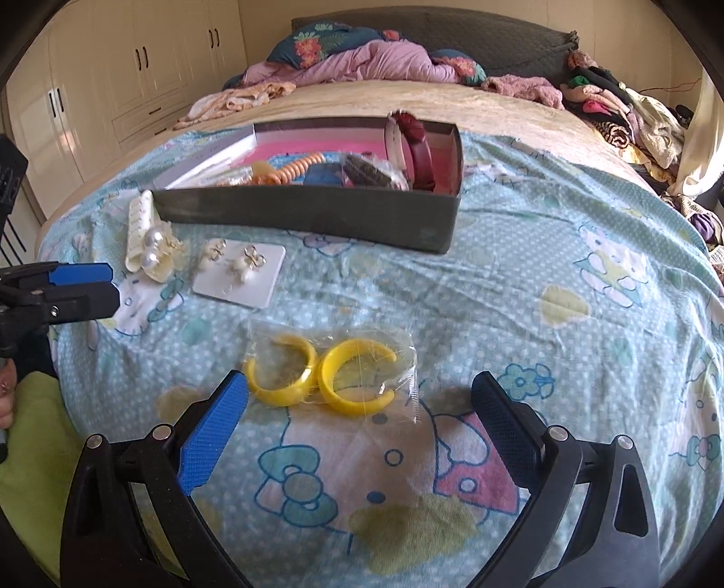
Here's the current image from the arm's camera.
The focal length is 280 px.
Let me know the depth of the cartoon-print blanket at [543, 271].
0.148 m
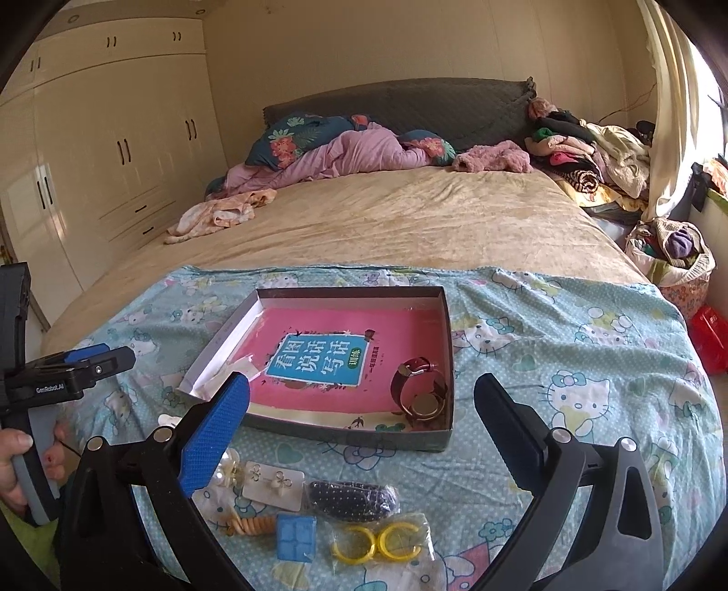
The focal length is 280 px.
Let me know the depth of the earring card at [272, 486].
0.203 m
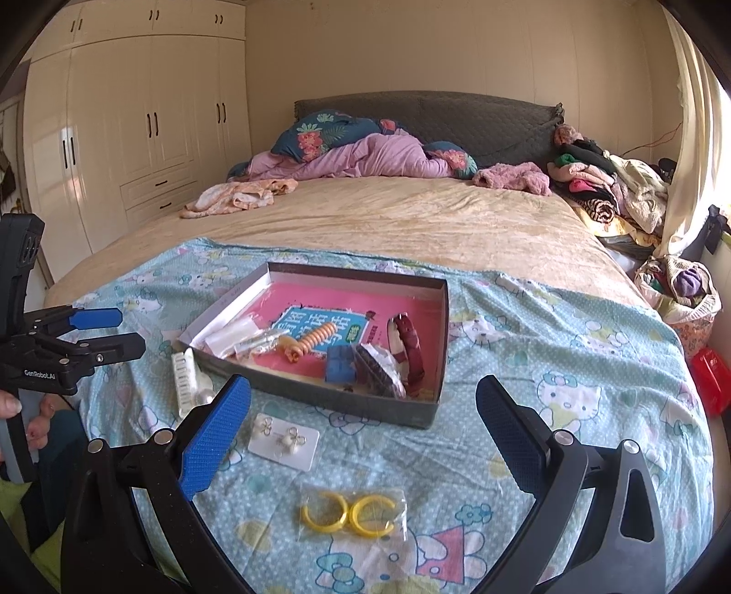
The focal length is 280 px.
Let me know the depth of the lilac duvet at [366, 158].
1.420 m
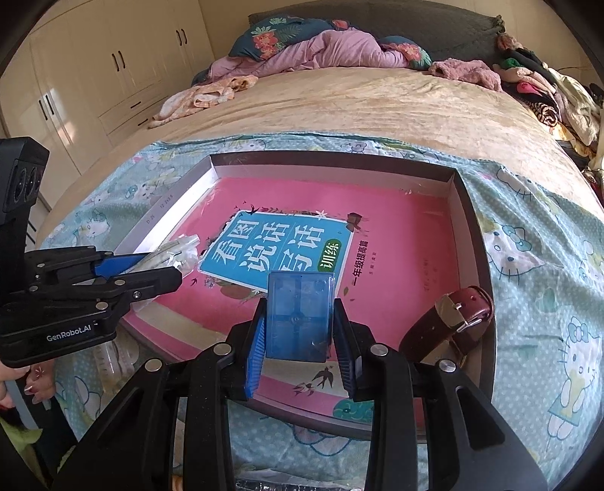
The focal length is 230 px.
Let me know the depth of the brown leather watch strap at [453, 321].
0.066 m
